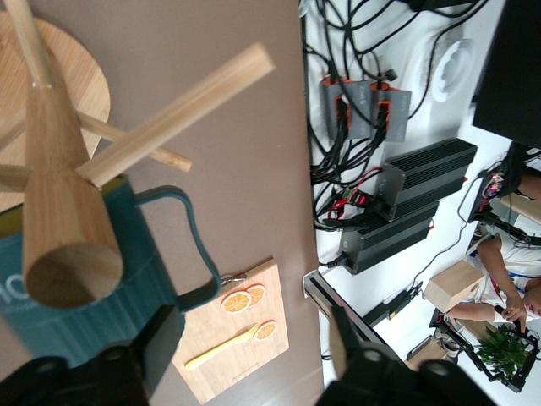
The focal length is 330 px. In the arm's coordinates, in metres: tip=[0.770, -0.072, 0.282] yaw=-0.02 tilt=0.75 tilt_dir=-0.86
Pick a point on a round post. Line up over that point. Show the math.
Round post: pixel (59, 212)
Spot straight below the gripper: (125, 137)
Error right in the image ≈ -0.054 m
Error up in the image ≈ 0.092 m (as if seen from straight overhead; perspective puts the point's pixel below the landing spot)
Image right, in the arm's axes = (cos(yaw), sin(yaw)) = (cos(-0.02), sin(-0.02)) = (1.000, -0.020)
Image up, in the arm's axes = (-sin(yaw), cos(yaw)) = (0.020, 1.000)
Move = error right × image right + error up × image up = -0.054 × (1.000, -0.020) + 0.092 × (0.020, 1.000) = (-0.052, 0.093) m
Goal = tip + move = (0.770, -0.072) + (-0.052, 0.093) = (0.718, 0.021) m
Distance to move = √((-0.052)² + 0.093²) = 0.107 m
Lined up before the move (within 0.02 m)? 0.107 ≥ 0.02, so no
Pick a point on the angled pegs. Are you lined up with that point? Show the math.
Angled pegs: pixel (178, 114)
Spot straight below the gripper: (125, 137)
Error right in the image ≈ -0.012 m (as if seen from straight overhead; perspective puts the point's pixel right of the landing spot)
Error up in the image ≈ 0.110 m
Image right, in the arm's axes = (cos(yaw), sin(yaw)) = (cos(-0.02), sin(-0.02)) = (1.000, -0.020)
Image up, in the arm's axes = (-sin(yaw), cos(yaw)) = (0.020, 1.000)
Move = error right × image right + error up × image up = -0.012 × (1.000, -0.020) + 0.110 × (0.020, 1.000) = (-0.010, 0.110) m
Goal = tip + move = (0.770, -0.072) + (-0.010, 0.110) = (0.760, 0.038) m
Distance to move = √((-0.010)² + 0.110²) = 0.110 m
Lined up (within 0.02 m)? 0.110 ≥ 0.02, so no
